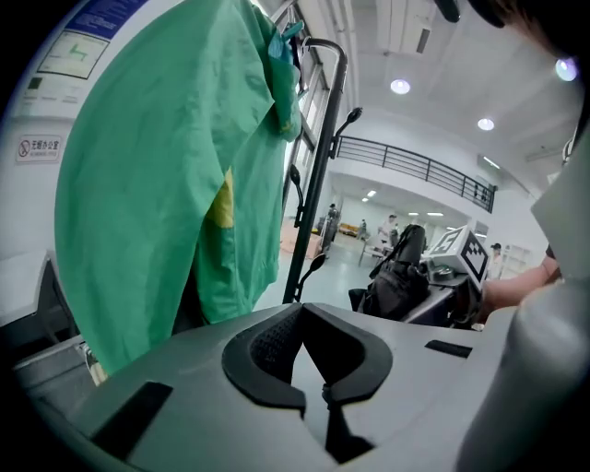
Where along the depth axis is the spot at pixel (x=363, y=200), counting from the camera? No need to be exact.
approximately 4.3 m
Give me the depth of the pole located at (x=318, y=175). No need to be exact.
approximately 0.2 m
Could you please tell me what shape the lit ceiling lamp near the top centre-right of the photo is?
Round
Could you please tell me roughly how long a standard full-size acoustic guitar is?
A standard full-size acoustic guitar is roughly one metre long.
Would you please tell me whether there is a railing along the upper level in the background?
Yes, there is.
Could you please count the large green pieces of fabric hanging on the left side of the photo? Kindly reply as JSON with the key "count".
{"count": 1}
